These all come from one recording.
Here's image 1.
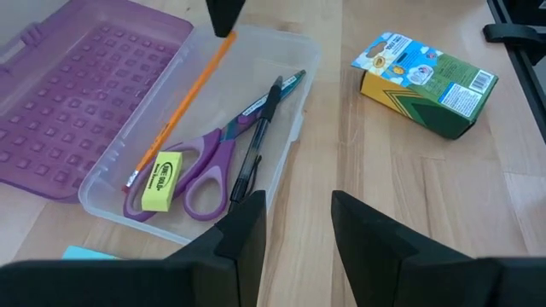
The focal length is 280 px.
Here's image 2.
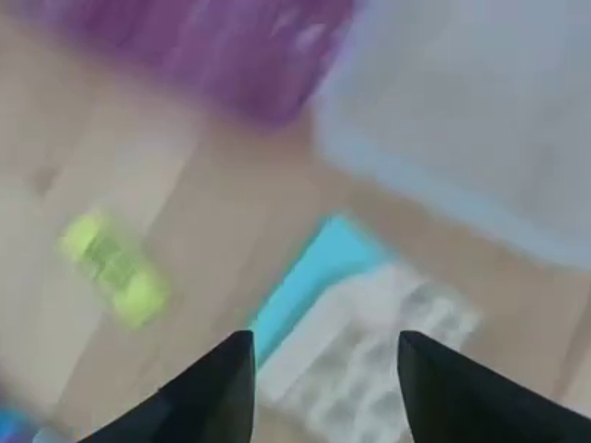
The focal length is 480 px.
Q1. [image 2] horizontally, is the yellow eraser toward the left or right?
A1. Left

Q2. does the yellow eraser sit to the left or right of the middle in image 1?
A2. Left

